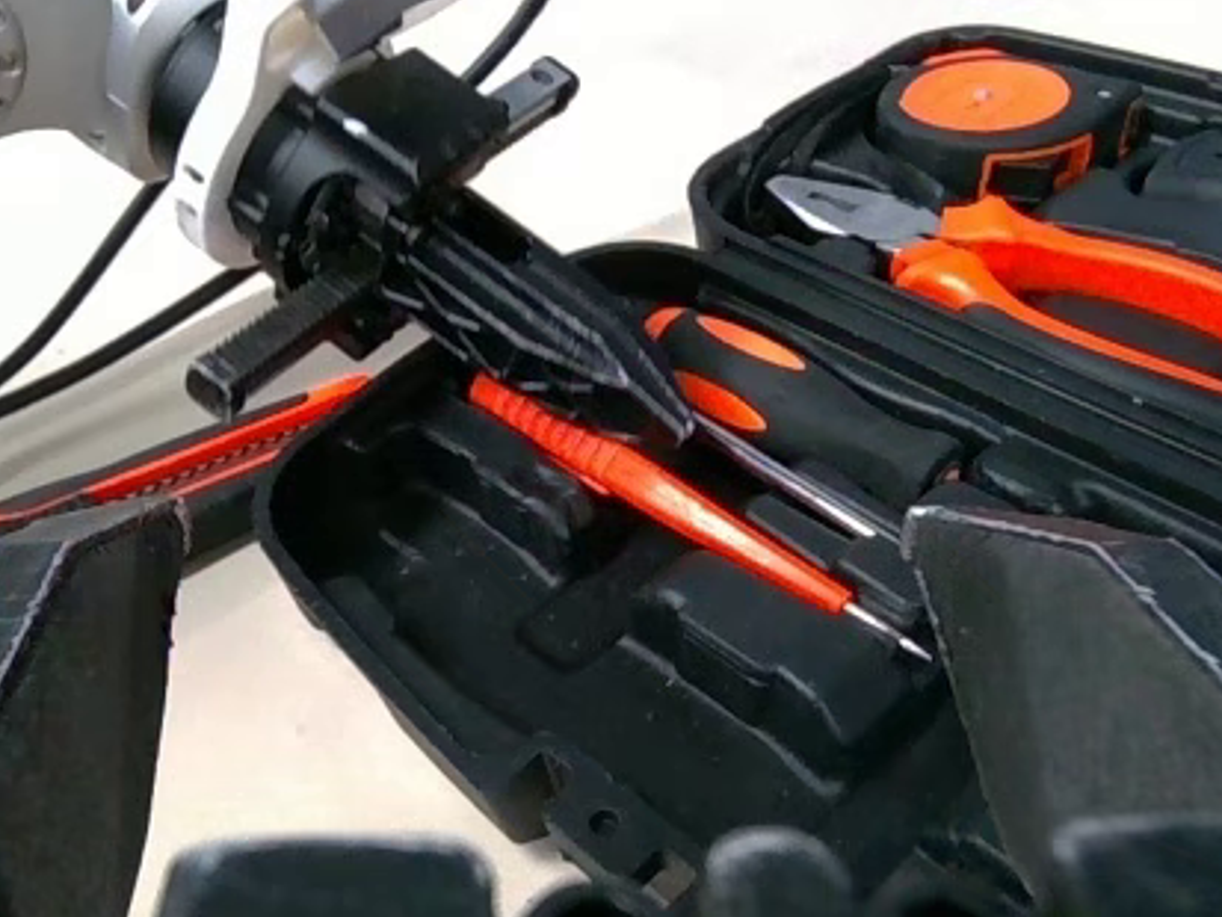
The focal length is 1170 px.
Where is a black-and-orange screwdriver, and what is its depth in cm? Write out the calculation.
Location: (599, 462)
Edges: (471, 389), (859, 604)
Apparent size = sqrt((859 - 471)^2 + (604 - 389)^2) = 444 px
Real size ≈ 9.8 cm
Depth = focal length * real size / apparent size = 1170 * 9.8 / 444 = 25.8 cm
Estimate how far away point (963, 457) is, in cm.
24.2
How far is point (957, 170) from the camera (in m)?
0.31
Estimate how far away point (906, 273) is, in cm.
28.0
